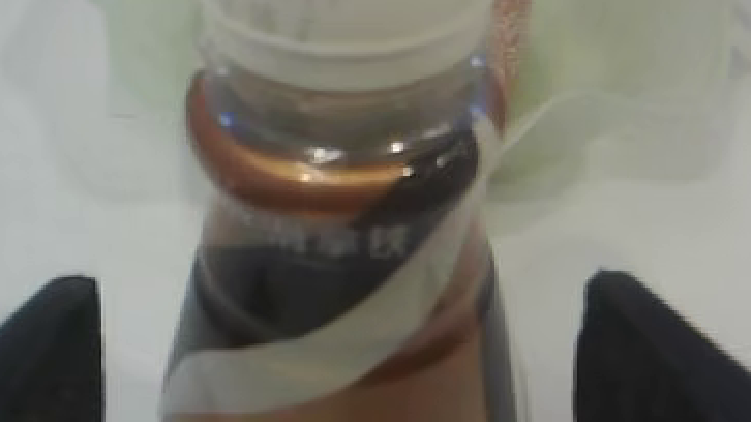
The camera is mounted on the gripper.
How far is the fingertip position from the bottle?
The gap is 1 centimeter.

